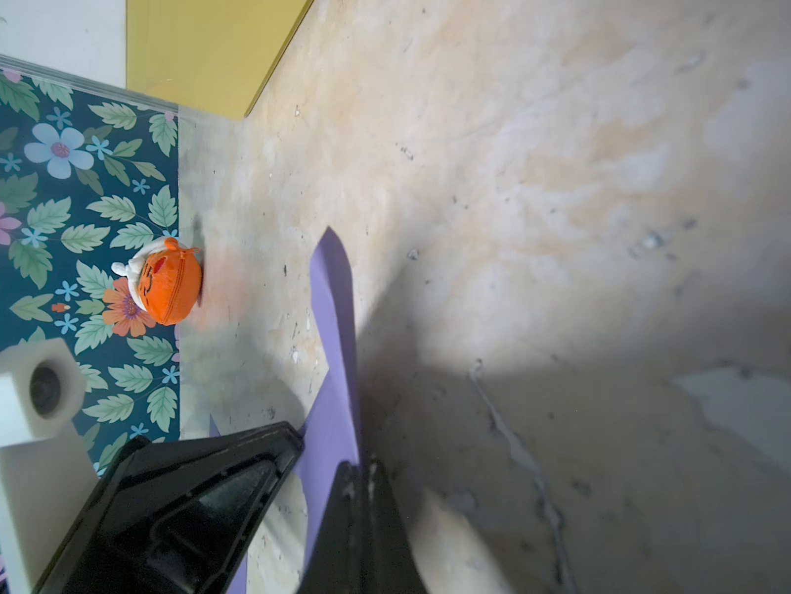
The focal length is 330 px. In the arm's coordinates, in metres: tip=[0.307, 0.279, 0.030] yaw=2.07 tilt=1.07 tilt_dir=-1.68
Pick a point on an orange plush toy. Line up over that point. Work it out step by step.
Orange plush toy: pixel (163, 271)
Spot straight below the gripper: (409, 460)
Error right in the picture ≈ -0.342 m
Error up in the picture ≈ 0.085 m
Picture right, in the arm's axes = (cos(yaw), sin(yaw)) = (cos(2.07), sin(2.07)) = (-0.479, 0.878)
Picture up, in the arm's axes = (-sin(yaw), cos(yaw)) = (-0.878, -0.479)
Move = error right * picture right + error up * picture up = -0.342 * (-0.479, 0.878) + 0.085 * (-0.878, -0.479) = (0.089, -0.341) m
Target = tip + move = (0.307, 0.279) + (0.089, -0.341) = (0.396, -0.062) m
Length of the move = sqrt(0.089^2 + (-0.341)^2) = 0.352 m
Lined up to begin with (within 0.02 m)? 0.352 >= 0.02, so no
